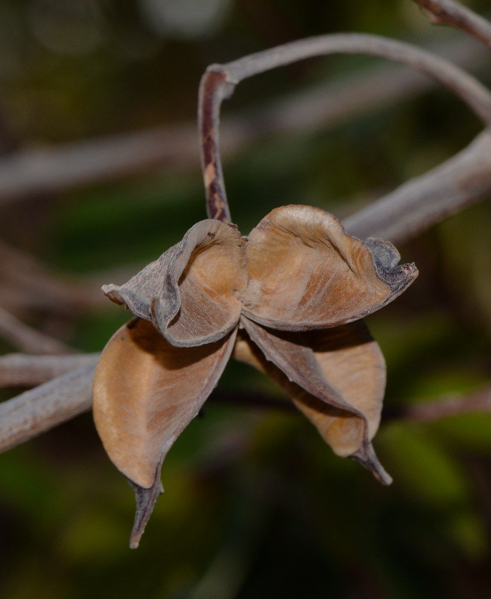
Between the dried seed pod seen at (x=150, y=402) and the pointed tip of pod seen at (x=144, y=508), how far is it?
A string stretched from the pointed tip of pod seen at (x=144, y=508) to the dried seed pod seen at (x=150, y=402) would measure 0.011 m.
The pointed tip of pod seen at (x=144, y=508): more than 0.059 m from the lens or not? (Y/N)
Y
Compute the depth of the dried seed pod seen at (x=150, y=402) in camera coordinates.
The depth of the dried seed pod seen at (x=150, y=402) is 0.101 m.
